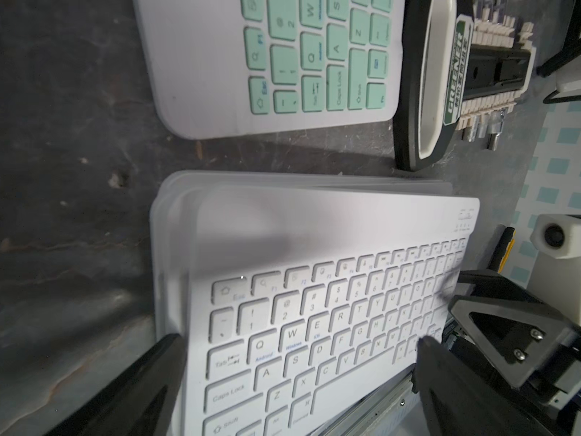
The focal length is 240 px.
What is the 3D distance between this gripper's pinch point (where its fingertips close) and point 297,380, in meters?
0.062

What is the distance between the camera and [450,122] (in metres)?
0.186

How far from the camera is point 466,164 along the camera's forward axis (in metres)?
0.272

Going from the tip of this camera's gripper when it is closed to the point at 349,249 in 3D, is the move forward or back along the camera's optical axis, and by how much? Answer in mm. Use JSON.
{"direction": "forward", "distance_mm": 41}

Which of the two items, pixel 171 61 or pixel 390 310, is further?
pixel 390 310

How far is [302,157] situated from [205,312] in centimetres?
9.6

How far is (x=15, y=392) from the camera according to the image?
91mm

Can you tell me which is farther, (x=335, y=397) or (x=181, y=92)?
(x=335, y=397)

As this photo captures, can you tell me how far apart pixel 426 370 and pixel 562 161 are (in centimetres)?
68.8

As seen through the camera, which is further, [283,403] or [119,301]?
[283,403]

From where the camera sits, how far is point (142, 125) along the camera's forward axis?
95mm

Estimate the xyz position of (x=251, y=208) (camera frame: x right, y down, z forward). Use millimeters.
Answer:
(-15, -4, 100)

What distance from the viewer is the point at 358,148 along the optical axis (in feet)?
0.602

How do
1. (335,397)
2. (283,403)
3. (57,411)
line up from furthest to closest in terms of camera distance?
(335,397)
(283,403)
(57,411)

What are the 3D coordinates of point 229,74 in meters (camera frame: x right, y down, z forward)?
(-0.025, -0.056, 0.101)

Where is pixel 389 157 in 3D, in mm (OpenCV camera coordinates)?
(84, -48, 203)

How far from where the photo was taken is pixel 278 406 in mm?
140

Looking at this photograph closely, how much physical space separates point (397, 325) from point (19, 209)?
0.717 feet

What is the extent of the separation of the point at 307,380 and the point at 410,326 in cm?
10.6

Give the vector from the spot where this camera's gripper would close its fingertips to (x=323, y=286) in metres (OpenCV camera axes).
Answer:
(0.015, -0.013, 0.039)

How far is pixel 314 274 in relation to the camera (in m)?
0.129

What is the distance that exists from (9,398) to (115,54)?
0.386 feet

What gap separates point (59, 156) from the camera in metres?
0.082

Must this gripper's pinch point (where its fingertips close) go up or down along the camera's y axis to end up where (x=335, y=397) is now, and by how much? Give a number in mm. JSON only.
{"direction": "down", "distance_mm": 66}

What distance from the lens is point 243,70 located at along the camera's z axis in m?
0.103

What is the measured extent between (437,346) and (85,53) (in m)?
0.150

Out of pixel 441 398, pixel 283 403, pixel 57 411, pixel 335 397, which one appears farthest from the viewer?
pixel 335 397
